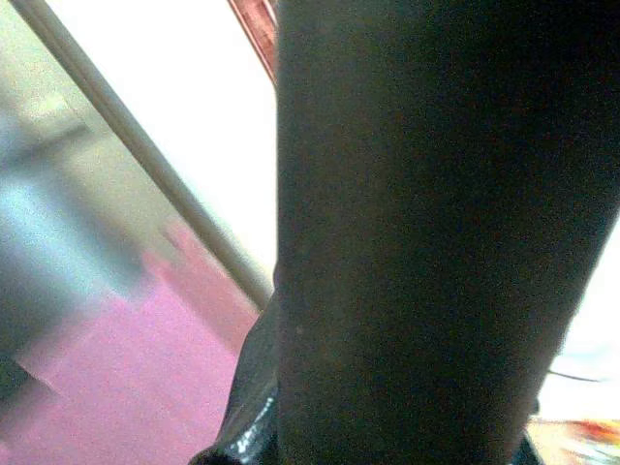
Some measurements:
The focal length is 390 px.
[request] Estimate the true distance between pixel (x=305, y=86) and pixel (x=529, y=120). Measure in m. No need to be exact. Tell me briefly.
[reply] Straight-line distance, pixel (x=305, y=86) to pixel (x=529, y=120): 0.03 m.
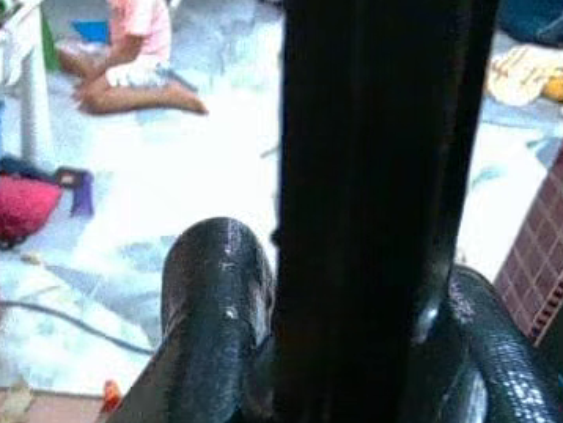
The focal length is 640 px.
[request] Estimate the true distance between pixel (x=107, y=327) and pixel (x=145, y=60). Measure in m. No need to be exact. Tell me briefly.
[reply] Straight-line distance, pixel (x=107, y=327) to pixel (x=145, y=60): 0.95 m.
